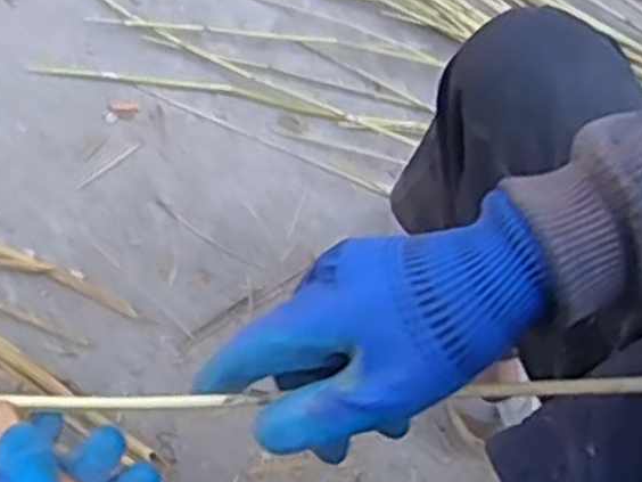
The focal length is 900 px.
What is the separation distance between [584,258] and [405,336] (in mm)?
76

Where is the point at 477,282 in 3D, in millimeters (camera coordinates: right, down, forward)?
(62, 16, 364)

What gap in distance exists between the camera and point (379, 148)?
102.1cm

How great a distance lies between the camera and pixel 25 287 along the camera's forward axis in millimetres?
990

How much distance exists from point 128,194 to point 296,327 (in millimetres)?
686

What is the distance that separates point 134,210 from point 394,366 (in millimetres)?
704

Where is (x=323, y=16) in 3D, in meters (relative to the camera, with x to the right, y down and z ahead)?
(0.003, -0.270, 1.074)

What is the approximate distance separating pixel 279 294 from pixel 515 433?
0.525m

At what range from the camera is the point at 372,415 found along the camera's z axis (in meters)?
0.377

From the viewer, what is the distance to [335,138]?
40.62 inches

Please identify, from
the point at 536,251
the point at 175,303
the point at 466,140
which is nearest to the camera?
the point at 536,251

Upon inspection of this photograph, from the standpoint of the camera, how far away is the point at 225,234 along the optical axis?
1013 mm

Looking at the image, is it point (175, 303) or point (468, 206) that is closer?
point (468, 206)

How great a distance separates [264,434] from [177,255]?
632 millimetres

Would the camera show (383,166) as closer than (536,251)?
No

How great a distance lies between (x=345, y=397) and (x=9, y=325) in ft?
2.283

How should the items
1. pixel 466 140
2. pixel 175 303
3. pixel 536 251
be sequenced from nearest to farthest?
pixel 536 251, pixel 466 140, pixel 175 303

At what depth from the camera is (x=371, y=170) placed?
3.349 feet

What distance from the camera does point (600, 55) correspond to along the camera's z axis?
55.6cm

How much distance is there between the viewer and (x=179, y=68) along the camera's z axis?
3.494 feet

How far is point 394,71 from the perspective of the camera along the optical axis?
1048 millimetres

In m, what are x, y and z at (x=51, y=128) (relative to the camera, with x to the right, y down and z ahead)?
(-0.318, -0.133, 1.051)

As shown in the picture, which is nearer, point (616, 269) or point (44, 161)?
point (616, 269)
